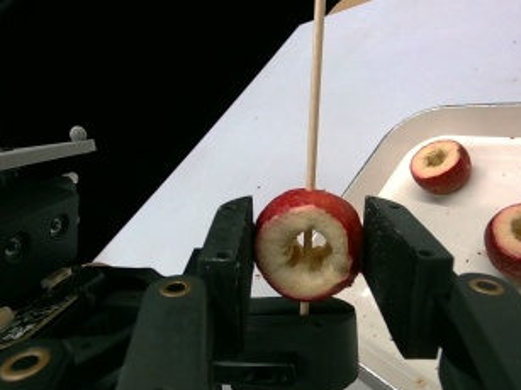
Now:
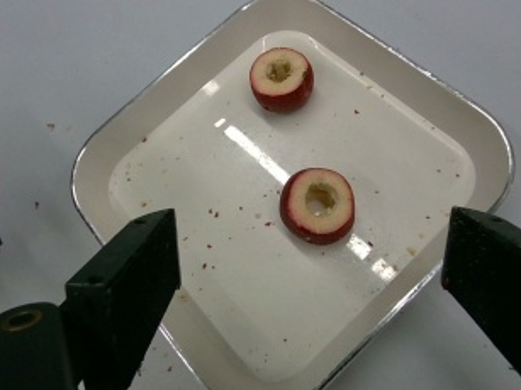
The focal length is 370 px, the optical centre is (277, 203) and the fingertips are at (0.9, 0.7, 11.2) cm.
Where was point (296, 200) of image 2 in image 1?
[503, 238]
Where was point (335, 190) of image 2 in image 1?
out of view
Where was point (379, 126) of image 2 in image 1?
out of view
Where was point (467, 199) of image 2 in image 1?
out of view
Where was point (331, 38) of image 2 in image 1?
[468, 128]
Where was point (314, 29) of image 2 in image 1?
[450, 129]
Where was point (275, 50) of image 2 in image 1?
[425, 147]
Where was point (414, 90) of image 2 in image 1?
out of view
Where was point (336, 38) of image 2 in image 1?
[473, 126]
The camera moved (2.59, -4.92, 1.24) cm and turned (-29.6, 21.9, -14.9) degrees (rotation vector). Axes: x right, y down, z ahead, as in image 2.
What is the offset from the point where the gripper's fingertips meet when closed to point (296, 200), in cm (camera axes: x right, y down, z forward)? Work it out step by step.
Same point in image 1: (503, 238)
Lens distortion: small
With the camera's turn undone = (503, 238) rotated by (29.6, -21.9, 14.9) degrees = (354, 83)
Disparity in y = 83 - 200 = -117 px
Pixels from centre = 83 - 203 = -120 px
Depth = (focal length · move down - pixels from centre · move ahead) / disparity = (370 · (-4.92) - (-120) · 1.24) / (-117) = (-1820.4 - (-148.8)) / (-117) = -1671.6 / (-117) = 14.3 cm
Right of the camera = (x - centre x) · depth / focal length = (296 - 277) · 14.3 / 370 = 0.7 cm
Down from the camera = (y - centre y) · depth / focal length = (200 - 203) · 14.3 / 370 = -0.1 cm
Offset = (right, down, depth) - fingertips = (0.7, -0.1, 14.3) - (0.9, 0.7, 11.2) = (-0.2, -0.8, 3.1) cm
Between the fingers? no
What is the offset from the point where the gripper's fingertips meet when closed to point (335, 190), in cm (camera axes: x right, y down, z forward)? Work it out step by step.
Same point in image 1: out of view, so can't triangulate
Depth ≈ 14.2 cm
Right of the camera = (x - centre x) · depth / focal length = (335 - 277) · 14.2 / 370 = 2.2 cm
Down from the camera = (y - centre y) · depth / focal length = (190 - 203) · 14.2 / 370 = -0.5 cm
Offset = (right, down, depth) - fingertips = (2.2, -0.5, 14.2) - (0.9, 0.7, 11.2) = (1.3, -1.2, 3.0) cm
Between the fingers? no
